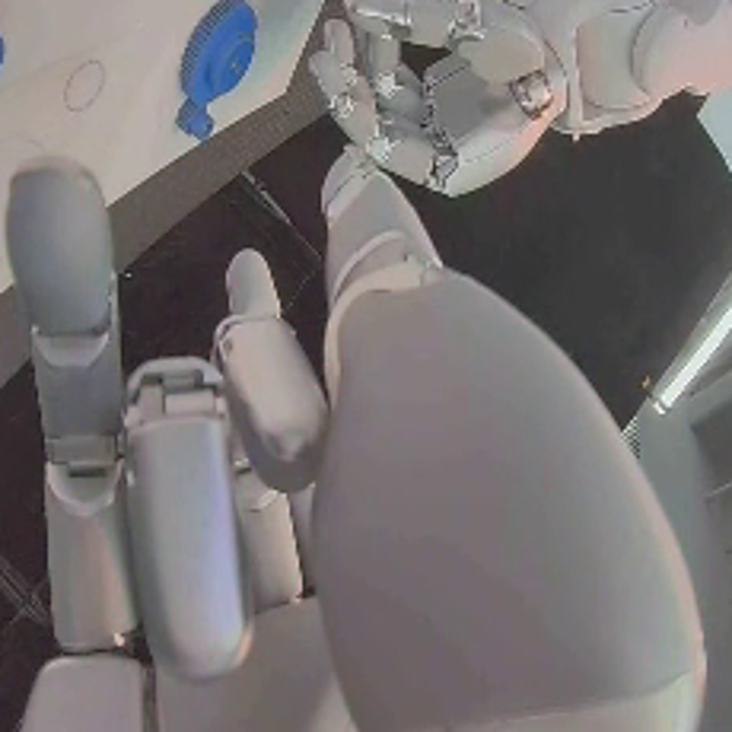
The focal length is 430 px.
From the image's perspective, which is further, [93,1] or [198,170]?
[198,170]

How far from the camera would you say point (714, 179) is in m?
0.816

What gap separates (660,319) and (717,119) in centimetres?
44.6

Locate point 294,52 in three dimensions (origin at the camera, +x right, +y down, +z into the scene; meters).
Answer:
(-0.068, -0.233, 0.357)

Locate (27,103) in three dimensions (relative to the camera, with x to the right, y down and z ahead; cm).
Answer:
(-14.4, -8.6, 13.5)

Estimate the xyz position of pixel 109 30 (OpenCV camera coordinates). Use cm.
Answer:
(-11.9, -12.1, 15.3)

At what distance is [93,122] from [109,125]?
1.4 centimetres

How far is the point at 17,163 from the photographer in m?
0.151

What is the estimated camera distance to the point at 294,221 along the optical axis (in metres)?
0.987

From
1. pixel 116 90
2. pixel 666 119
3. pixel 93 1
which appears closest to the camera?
pixel 93 1

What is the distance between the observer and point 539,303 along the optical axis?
3.316 ft

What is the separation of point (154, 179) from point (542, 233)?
2.923 ft

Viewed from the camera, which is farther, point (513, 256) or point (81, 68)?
point (513, 256)

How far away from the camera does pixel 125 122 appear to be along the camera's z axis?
210mm

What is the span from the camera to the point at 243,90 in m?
0.321

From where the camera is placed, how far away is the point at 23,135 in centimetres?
14.4

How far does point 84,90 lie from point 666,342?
4.077 feet

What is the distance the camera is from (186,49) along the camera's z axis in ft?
0.707

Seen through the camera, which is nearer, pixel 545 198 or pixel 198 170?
pixel 198 170

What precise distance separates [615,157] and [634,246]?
0.184m

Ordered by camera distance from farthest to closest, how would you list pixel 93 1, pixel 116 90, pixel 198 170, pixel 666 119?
pixel 666 119 > pixel 198 170 > pixel 116 90 > pixel 93 1

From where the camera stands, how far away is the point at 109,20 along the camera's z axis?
0.490ft

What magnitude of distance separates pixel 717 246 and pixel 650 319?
0.801 feet
